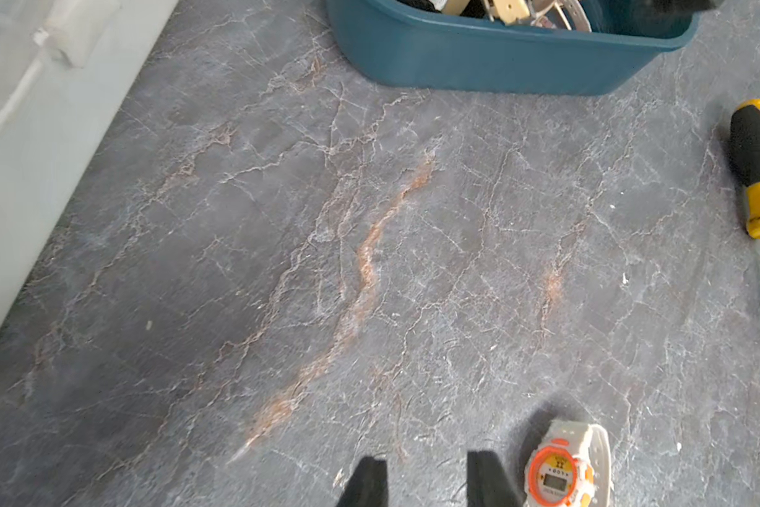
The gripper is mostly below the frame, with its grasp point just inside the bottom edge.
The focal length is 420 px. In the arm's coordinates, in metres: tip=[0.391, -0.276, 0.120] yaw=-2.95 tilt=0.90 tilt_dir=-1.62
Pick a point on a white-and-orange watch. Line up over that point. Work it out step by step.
White-and-orange watch: pixel (562, 484)
Spot straight below the gripper: (354, 455)
Gap right in the picture ≈ 0.092 m
Gap up in the picture ≈ -0.012 m
Picture right, in the arm's axes = (cos(yaw), sin(yaw)) = (cos(-2.95), sin(-2.95)) = (-0.982, -0.190)
Picture up, in the arm's axes = (-sin(yaw), cos(yaw)) = (0.190, -0.982)
Move = gap right × picture right + gap up × picture up = 0.092 × (-0.982, -0.190) + (-0.012) × (0.190, -0.982) = (-0.093, -0.006) m
New position = tip + move = (0.391, -0.276) + (-0.093, -0.006) = (0.298, -0.282) m
Distance to move = √((-0.093)² + (-0.006)²) = 0.093 m
Lined up before the move (within 0.02 m)? 0.093 ≥ 0.02, so no
